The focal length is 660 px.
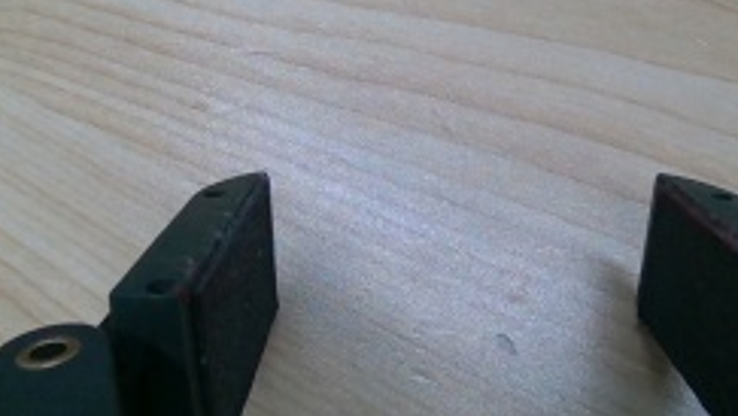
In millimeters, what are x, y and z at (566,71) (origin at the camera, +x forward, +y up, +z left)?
(130, 28, -40)

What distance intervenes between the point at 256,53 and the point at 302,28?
1.1 centimetres

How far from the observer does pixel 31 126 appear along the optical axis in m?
0.130

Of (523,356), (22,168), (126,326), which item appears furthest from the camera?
(22,168)

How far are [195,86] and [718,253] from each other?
9.9 cm

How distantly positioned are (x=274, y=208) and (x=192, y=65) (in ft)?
0.122

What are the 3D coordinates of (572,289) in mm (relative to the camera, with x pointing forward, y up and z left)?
(109, -14, -34)

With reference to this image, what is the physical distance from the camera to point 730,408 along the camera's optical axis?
0.246ft

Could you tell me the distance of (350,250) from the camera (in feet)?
0.377

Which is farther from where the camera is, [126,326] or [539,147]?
[539,147]

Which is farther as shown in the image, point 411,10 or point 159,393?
point 411,10

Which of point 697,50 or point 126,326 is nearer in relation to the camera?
point 126,326

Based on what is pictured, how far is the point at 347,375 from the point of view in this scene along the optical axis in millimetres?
105

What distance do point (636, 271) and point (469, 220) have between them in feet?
0.098

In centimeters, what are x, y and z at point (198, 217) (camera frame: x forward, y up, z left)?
(8.1, -0.1, 2.0)

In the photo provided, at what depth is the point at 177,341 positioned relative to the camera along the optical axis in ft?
0.216

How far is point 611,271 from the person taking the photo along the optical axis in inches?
4.36

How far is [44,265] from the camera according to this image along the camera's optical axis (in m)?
0.116

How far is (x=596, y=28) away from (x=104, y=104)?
0.101 metres

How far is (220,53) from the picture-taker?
0.446 ft

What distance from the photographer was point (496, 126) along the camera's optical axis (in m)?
0.125

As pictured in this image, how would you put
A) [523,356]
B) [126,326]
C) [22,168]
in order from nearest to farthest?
[126,326], [523,356], [22,168]
